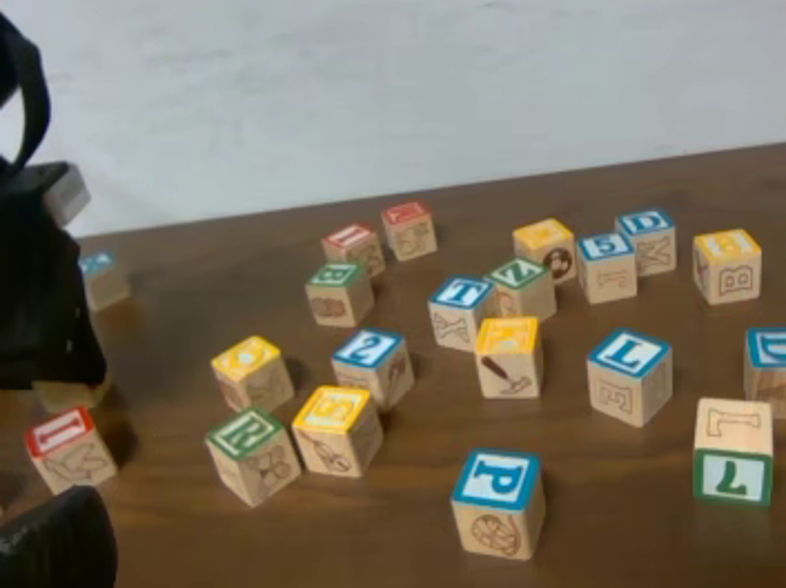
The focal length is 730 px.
<question>Which side of the yellow-topped cube at (x=508, y=339), left or right in the camera view, faces away from the green-faced cube at (x=250, y=446)?
1) right
2) left</question>
<answer>1) right</answer>
<question>If the green-faced cube at (x=250, y=446) slid straight toward the gripper, which way would it move across this image, right or left?
1) right
2) left</question>
<answer>1) right</answer>
